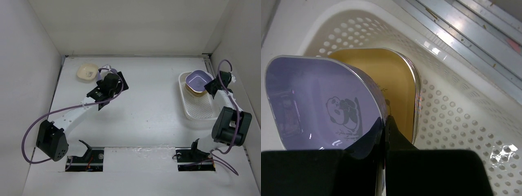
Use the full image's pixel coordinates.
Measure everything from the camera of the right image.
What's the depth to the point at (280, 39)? 34.6 centimeters.
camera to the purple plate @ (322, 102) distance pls 18.9 centimeters.
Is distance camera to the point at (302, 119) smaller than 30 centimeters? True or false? True.
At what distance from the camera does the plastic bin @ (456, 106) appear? 21.1 centimeters.
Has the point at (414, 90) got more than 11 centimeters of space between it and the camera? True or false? True.
